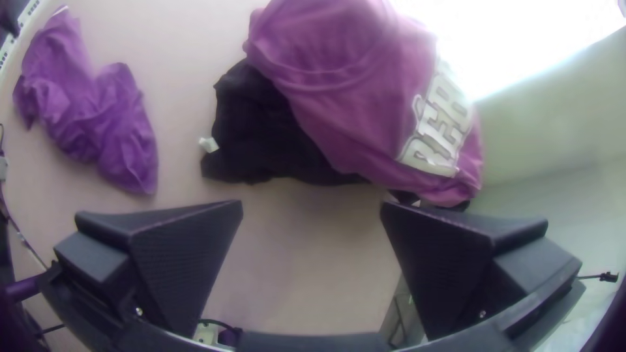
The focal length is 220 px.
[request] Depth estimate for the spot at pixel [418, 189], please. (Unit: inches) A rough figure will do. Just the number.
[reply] 10
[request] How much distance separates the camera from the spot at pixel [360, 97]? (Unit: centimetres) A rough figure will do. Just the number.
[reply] 20
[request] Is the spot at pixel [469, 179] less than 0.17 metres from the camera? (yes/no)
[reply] No.
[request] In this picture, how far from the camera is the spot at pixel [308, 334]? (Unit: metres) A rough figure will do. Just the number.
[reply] 0.27
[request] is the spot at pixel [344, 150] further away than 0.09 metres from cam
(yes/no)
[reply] Yes.
